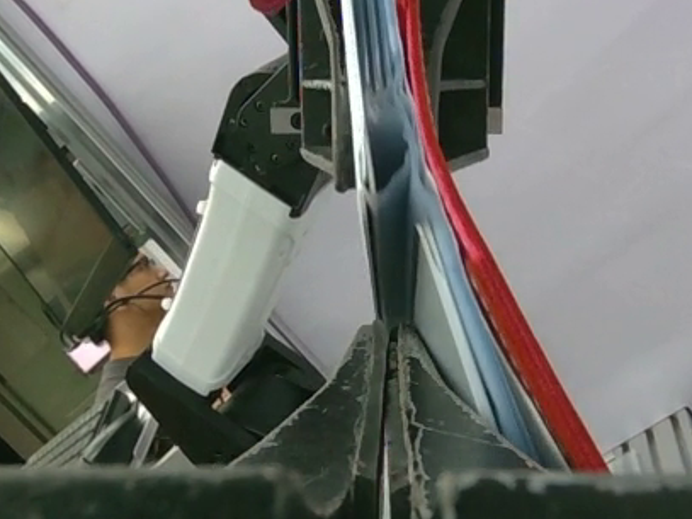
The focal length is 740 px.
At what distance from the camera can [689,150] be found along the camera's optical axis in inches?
25.50

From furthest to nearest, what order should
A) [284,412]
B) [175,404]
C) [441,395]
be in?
[284,412] → [175,404] → [441,395]

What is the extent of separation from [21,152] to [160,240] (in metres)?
0.162

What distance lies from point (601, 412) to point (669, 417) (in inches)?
2.69

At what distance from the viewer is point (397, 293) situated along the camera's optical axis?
155mm

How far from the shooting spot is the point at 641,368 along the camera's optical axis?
0.732 meters

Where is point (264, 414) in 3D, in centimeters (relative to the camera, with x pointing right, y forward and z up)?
(-5.4, 49.9, -10.4)

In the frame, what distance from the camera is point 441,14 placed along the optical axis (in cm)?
20.1

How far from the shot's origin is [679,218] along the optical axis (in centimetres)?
67.1

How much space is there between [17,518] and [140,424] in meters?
0.627

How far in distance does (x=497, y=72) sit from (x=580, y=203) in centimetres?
48.6

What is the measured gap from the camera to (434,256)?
0.477 feet

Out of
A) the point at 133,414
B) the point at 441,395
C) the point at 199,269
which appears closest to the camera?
the point at 441,395

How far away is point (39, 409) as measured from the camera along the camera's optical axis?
16.179 ft

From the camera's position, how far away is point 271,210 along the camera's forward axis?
394 millimetres

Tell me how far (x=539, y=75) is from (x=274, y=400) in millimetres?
381

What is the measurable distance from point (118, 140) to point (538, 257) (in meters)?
0.449

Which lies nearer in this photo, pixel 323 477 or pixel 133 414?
pixel 323 477

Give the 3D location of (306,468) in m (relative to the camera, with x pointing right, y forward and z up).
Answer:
(-0.004, 0.078, -0.022)

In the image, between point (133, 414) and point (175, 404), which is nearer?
point (175, 404)

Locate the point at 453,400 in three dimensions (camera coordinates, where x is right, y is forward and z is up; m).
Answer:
(0.015, 0.100, -0.019)

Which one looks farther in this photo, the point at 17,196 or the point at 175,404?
the point at 17,196

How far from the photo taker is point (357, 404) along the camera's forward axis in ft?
0.327
